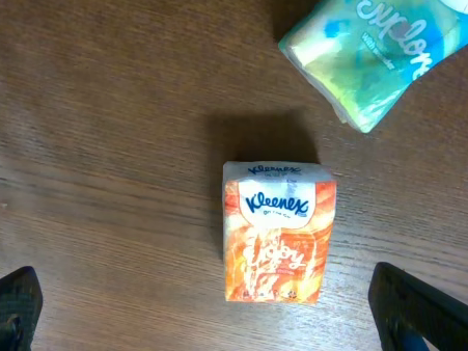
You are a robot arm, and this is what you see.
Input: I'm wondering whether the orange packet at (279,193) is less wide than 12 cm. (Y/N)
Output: Y.
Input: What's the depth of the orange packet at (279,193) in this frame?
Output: 15.5 cm.
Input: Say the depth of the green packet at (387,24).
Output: 12.7 cm.
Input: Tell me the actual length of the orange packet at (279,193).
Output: 7.4 cm.
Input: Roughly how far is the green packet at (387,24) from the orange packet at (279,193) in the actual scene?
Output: 8.1 cm.
